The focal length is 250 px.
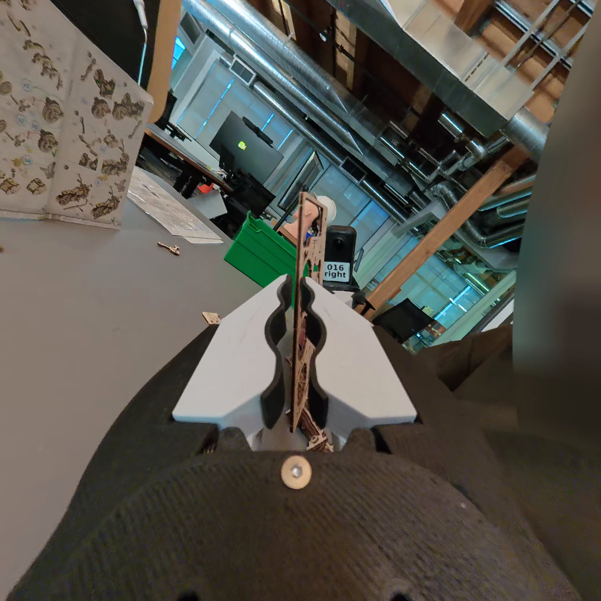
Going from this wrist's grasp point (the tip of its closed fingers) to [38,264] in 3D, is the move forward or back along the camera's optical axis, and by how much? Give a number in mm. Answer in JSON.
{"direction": "forward", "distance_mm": 46}

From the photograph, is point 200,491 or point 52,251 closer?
point 200,491

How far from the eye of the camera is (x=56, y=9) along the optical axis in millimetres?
190

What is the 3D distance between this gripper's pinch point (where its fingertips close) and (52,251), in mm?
228

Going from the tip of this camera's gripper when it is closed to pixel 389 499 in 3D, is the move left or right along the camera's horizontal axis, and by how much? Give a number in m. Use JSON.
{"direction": "right", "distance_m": 0.016}

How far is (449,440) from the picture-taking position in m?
0.060

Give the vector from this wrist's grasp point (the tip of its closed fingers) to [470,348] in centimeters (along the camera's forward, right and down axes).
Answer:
(25.4, 27.5, 9.2)

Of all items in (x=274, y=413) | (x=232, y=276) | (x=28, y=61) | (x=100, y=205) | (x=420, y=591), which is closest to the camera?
(x=420, y=591)

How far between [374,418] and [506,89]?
3.101m

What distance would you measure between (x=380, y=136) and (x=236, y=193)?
268.2 centimetres

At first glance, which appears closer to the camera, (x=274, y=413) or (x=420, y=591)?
(x=420, y=591)

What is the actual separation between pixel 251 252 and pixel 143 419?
0.497 meters

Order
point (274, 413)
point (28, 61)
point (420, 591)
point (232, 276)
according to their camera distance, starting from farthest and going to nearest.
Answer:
point (232, 276), point (28, 61), point (274, 413), point (420, 591)

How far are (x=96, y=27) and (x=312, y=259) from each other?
0.309m

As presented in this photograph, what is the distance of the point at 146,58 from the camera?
0.294 m

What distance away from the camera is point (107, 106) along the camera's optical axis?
0.848 ft

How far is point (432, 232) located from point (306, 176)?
2.029 metres

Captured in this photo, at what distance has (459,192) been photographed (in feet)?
11.949

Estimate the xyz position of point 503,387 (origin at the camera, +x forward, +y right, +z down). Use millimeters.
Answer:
(304, 244, 104)

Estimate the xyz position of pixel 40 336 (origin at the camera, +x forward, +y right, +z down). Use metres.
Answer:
(0.158, -0.162, 0.023)

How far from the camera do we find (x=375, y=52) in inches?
132.42

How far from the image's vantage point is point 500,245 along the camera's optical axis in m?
3.471

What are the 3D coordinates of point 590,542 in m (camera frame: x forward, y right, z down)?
(0.182, 0.209, 0.175)

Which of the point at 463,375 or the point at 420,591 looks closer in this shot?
the point at 420,591

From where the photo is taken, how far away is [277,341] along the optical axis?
4.26 inches

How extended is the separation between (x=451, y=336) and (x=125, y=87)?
4287mm

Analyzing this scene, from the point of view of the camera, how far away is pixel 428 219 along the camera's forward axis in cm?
435.5
